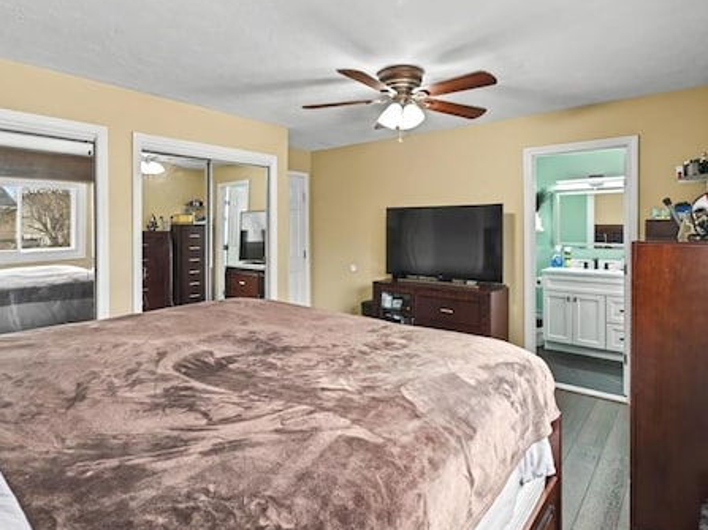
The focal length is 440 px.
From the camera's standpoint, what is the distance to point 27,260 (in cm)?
292

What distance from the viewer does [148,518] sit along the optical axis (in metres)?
0.73

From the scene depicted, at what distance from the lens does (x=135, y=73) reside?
2885mm

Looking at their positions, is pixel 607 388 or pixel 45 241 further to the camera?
pixel 607 388

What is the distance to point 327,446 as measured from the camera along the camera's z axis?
97 centimetres

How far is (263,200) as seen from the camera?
171 inches

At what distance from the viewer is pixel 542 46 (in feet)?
7.96

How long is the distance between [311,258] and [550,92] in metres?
3.57

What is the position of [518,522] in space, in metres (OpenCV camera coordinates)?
(0.53, 0.82, 1.48)

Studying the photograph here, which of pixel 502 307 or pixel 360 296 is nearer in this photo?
pixel 502 307

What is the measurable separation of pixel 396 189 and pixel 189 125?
2299 mm

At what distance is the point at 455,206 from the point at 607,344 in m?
2.04

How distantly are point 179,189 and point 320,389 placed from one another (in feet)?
9.92

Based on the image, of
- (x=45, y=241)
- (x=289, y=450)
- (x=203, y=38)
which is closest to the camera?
(x=289, y=450)

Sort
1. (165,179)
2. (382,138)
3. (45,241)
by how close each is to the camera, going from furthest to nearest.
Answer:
(382,138) > (165,179) > (45,241)

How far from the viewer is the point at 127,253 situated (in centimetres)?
333

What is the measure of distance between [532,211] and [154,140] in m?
3.26

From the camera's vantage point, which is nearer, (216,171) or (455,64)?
(455,64)

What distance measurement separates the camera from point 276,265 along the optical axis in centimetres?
444

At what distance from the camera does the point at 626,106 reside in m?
3.42

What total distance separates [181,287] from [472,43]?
10.1ft

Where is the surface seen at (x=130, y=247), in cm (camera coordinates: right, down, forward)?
(-169, -14, 334)

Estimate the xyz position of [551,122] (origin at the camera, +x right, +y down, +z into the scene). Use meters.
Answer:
(1.73, -1.25, 3.79)
